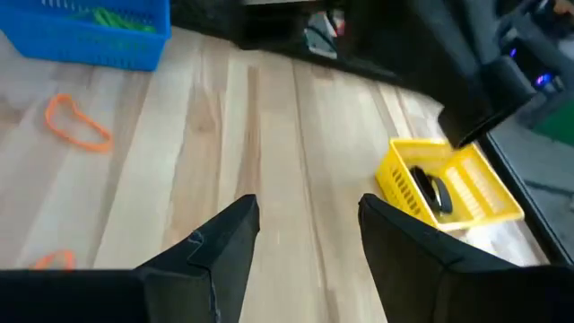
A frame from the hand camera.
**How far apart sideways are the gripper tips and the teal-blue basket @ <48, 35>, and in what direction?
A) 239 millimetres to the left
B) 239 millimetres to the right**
A) 239 millimetres to the left

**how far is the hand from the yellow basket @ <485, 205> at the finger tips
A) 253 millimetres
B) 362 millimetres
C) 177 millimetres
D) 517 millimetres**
B) 362 millimetres

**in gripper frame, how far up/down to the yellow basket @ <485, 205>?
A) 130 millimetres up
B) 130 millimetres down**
B) 130 millimetres down

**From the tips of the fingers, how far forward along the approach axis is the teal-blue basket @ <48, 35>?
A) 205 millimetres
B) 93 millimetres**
A) 205 millimetres

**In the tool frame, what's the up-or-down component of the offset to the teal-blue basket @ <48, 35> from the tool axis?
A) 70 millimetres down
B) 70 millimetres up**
B) 70 millimetres up

